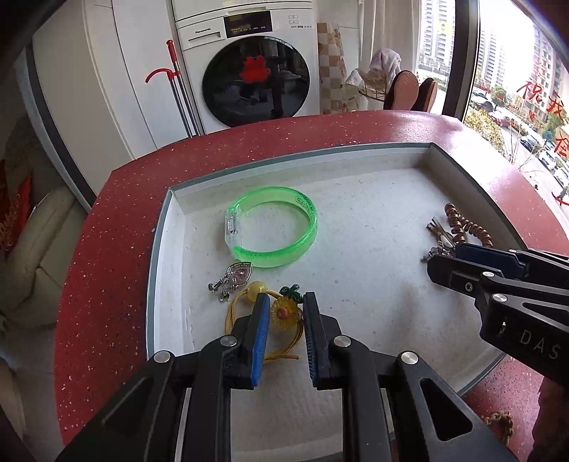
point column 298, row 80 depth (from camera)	32.7 inches
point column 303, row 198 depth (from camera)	6.9 inches
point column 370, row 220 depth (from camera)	6.9 inches
